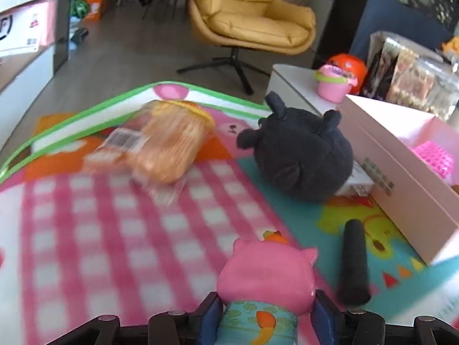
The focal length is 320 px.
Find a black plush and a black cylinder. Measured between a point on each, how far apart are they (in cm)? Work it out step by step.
Black plush: pixel (302, 153), depth ≈ 23.7 cm
Black cylinder: pixel (355, 263), depth ≈ 21.3 cm
Offset across the image ≈ 8.8 cm
Depth offset = 23.7 - 21.3 = 2.4 cm
Distance = sqrt(offset across the image^2 + depth offset^2) = sqrt(8.8^2 + 2.4^2) = 9.1 cm
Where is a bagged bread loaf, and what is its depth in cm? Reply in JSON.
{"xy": [166, 144], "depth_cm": 22.7}
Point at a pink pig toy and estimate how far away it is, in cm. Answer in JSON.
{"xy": [268, 276], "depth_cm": 13.4}
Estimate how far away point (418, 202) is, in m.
0.260
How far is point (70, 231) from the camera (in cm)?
18.0
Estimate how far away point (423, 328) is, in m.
0.081
